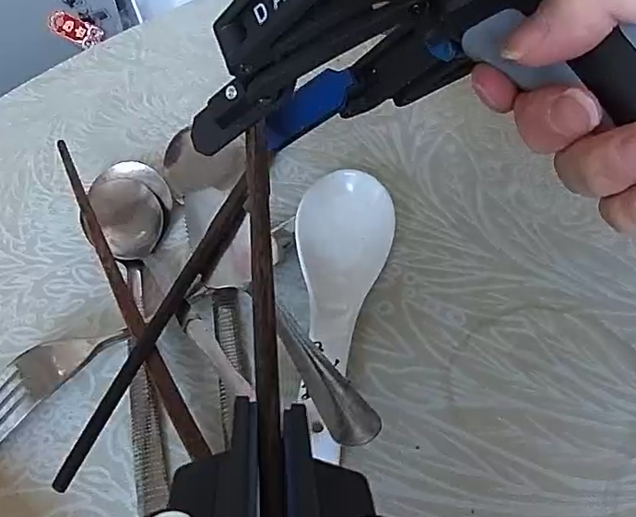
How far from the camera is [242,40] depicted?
0.151 m

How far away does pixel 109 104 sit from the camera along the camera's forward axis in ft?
1.220

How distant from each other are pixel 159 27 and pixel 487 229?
37.8 centimetres

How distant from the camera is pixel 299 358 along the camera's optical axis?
171 millimetres

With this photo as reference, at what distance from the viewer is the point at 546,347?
19.9 centimetres

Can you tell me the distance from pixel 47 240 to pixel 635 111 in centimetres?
26.5

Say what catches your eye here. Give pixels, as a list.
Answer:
- dark chopstick (265, 310)

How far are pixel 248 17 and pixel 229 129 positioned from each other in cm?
5.9

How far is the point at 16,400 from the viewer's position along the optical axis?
192 millimetres

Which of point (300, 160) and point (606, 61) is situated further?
point (300, 160)

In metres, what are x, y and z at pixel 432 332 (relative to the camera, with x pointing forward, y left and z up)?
(0.209, -0.043, -0.027)

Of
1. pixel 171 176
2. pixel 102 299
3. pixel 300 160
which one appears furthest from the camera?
pixel 300 160

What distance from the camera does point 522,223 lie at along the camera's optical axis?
24.7cm

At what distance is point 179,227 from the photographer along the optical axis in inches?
10.19

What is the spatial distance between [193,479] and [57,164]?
0.288m

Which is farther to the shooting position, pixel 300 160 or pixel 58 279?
pixel 300 160

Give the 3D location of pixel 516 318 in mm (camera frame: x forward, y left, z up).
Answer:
(210, -77, -23)

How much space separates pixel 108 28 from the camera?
3.081 ft
